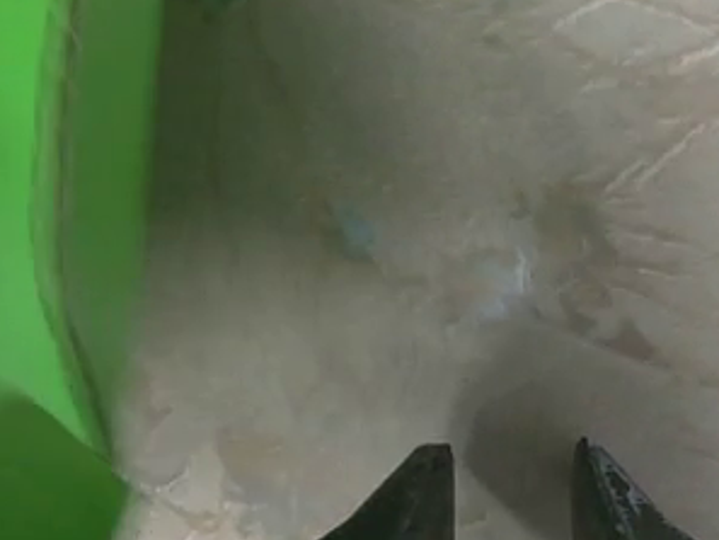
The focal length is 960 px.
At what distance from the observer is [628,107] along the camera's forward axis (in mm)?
131

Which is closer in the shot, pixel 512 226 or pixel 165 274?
pixel 512 226

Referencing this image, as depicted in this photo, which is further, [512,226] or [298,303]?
[298,303]

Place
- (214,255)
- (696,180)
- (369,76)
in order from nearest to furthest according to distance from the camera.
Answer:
1. (696,180)
2. (369,76)
3. (214,255)

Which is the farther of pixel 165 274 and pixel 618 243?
pixel 165 274

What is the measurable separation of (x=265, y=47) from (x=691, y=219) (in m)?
0.071

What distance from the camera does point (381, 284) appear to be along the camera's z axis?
6.13 inches

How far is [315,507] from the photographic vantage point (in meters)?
0.172

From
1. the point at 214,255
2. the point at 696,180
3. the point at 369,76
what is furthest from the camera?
the point at 214,255

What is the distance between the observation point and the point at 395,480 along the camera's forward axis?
0.125 m

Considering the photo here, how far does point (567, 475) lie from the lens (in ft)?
0.484

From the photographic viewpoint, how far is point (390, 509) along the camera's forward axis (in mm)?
111

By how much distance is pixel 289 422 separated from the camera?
17.0 cm

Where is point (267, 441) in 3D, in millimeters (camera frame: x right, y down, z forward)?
(-16, 31, 174)

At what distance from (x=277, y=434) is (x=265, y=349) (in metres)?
0.016

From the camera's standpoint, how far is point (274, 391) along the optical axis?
17.0cm

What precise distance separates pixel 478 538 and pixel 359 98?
75mm

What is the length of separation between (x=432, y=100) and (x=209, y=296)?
0.055 metres

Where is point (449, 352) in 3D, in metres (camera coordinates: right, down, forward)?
(0.014, 0.013, 0.153)

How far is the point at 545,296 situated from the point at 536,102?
0.094 ft

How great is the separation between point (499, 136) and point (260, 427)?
69mm

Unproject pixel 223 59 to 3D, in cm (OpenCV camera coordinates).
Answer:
(-2.1, -3.3, 16.0)

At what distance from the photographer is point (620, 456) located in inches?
5.61
